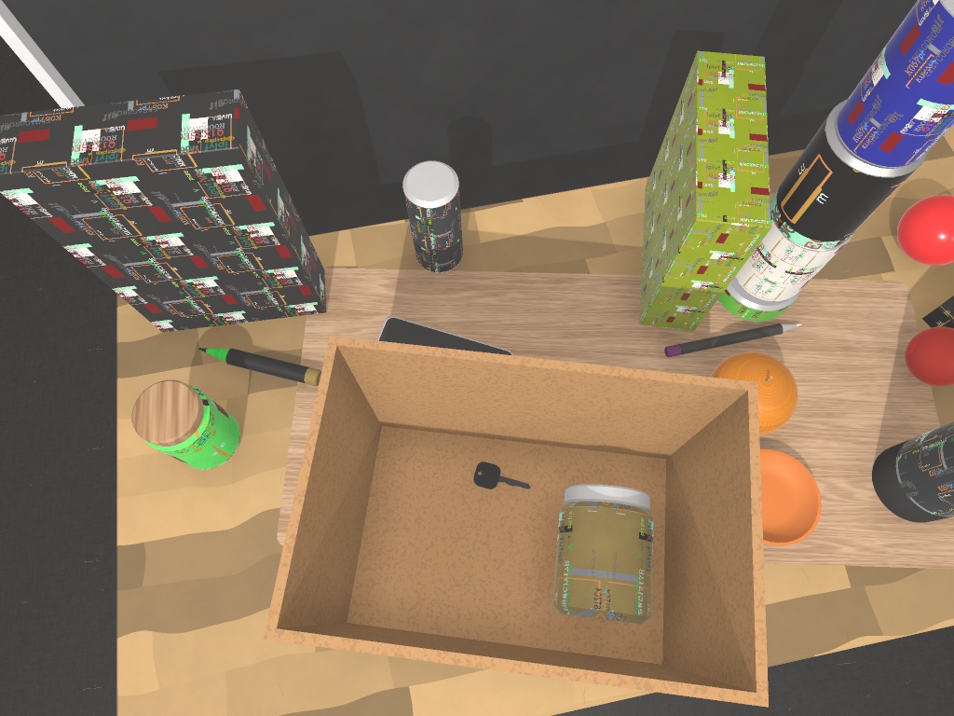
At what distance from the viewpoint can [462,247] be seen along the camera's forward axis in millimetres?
723

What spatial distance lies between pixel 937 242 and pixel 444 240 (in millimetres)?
509

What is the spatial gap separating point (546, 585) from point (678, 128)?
1.466 feet

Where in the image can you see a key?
[494,477]

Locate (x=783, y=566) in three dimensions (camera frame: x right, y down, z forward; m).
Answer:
(0.288, 0.196, 0.617)

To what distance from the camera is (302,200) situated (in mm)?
1001

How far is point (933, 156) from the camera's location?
78.2 centimetres

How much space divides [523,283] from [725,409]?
29.6 centimetres

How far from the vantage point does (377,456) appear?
0.656 meters

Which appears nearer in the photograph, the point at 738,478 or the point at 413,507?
the point at 738,478

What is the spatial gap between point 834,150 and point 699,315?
0.219 metres

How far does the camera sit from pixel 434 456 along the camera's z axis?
655 mm

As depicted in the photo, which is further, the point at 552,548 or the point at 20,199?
the point at 552,548

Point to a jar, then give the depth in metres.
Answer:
(185, 424), 0.565 metres

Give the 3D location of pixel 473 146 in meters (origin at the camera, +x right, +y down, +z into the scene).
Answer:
(-0.005, -0.310, 0.963)

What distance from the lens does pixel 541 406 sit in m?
0.539

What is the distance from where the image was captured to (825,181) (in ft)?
1.648

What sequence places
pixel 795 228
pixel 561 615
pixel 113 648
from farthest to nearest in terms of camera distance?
pixel 113 648 > pixel 561 615 > pixel 795 228

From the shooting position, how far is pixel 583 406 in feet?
1.723
